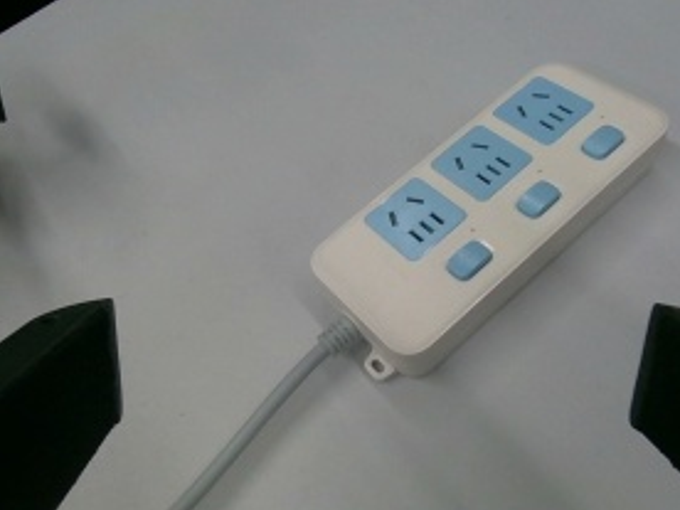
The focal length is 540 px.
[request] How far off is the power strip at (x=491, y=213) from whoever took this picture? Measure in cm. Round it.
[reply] roughly 23 cm
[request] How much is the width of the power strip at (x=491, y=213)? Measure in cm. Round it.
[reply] roughly 7 cm
